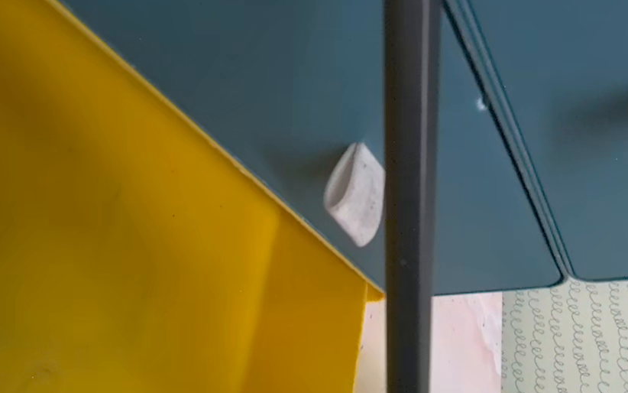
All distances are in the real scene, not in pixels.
Measure how far pixel 483,238 and pixel 129,47 are from each other. Round it.

11 cm

Can you tell me which is farther away, pixel 483,238 or pixel 448,287?

pixel 448,287

Is pixel 49,134 farther from the camera than pixel 207,6, or is it the other way around?

pixel 49,134

What's the difference between how far pixel 190,221 is and how far pixel 305,38 is from the camera? Round it.

12 cm

What depth would a depth sensor at the camera report for pixel 129,47? Round it.

12 cm

Please estimate how far pixel 305,38 lies from pixel 207,6. Round it.

2 cm

